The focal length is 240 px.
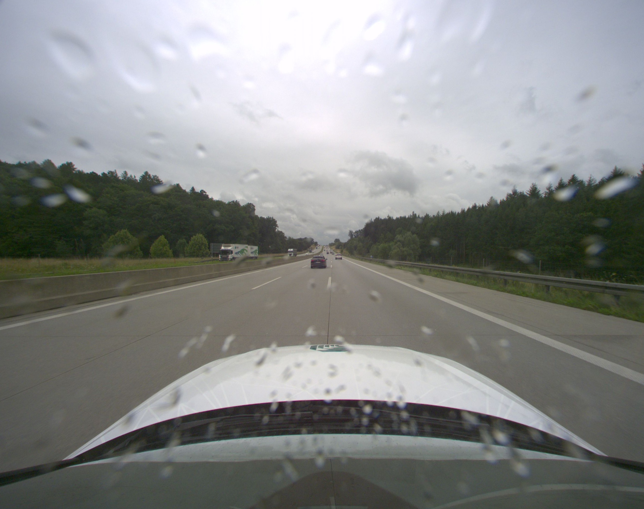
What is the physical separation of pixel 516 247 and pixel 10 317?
99868 mm

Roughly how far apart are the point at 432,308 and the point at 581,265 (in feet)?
278

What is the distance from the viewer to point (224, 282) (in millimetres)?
13680

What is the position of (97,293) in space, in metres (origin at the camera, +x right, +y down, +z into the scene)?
(-8.39, 1.47, 8.81)

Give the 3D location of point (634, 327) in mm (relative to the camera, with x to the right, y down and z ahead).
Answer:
(6066, 1458, 4751)

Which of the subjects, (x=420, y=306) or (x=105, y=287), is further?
(x=105, y=287)

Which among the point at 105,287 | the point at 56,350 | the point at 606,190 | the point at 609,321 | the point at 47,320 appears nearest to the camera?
the point at 56,350

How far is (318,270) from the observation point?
2382 cm

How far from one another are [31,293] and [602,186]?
126 meters

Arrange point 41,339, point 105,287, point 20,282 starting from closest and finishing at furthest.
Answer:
point 41,339
point 20,282
point 105,287

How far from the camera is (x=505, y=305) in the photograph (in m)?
6.94

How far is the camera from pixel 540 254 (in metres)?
64.4

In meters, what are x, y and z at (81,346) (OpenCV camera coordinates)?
(-4.19, 1.58, 4.13)

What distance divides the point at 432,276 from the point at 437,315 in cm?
1117

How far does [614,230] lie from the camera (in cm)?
5677

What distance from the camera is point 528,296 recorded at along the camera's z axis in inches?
325

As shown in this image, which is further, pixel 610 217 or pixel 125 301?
pixel 610 217

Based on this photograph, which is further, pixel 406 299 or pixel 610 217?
pixel 610 217

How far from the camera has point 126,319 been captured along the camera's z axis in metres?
5.93

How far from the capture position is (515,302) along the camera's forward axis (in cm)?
734

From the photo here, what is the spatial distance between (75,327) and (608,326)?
11.2 m

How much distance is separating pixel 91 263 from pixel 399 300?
3958 cm

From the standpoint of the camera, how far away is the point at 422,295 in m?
8.74
